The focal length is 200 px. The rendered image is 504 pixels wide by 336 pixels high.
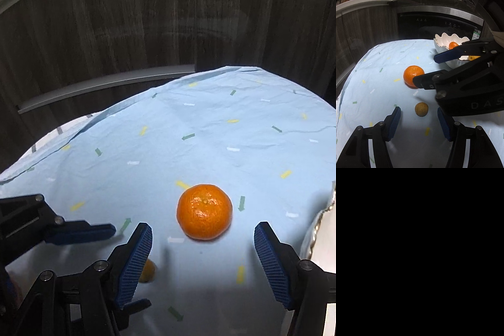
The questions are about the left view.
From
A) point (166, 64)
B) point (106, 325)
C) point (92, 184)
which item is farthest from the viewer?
point (166, 64)

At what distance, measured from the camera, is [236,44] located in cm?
40.0

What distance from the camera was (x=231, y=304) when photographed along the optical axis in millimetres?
124

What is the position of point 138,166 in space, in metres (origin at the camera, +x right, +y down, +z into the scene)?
(-0.031, -0.002, 0.213)

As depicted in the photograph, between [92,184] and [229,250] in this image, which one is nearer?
[229,250]

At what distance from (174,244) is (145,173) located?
0.079 meters

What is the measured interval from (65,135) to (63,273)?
0.187 m

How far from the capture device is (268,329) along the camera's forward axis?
0.340ft

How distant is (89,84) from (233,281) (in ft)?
1.794

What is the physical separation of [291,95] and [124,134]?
0.264 metres

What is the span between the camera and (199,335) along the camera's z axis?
112 mm

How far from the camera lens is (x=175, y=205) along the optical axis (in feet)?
0.599

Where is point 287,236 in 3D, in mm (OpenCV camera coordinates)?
(104, 62, 147)

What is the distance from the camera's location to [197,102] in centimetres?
26.5

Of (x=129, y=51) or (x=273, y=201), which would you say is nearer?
(x=273, y=201)

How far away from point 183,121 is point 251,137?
8.6cm

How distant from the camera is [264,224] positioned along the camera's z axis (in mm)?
103

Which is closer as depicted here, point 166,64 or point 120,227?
point 120,227

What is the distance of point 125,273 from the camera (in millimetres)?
78

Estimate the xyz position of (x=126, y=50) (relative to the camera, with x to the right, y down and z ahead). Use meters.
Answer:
(-0.111, -0.281, 0.419)

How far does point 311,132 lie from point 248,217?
160mm

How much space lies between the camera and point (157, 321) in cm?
12.4

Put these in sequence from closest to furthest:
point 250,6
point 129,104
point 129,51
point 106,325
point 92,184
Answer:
point 106,325 < point 92,184 < point 129,104 < point 250,6 < point 129,51
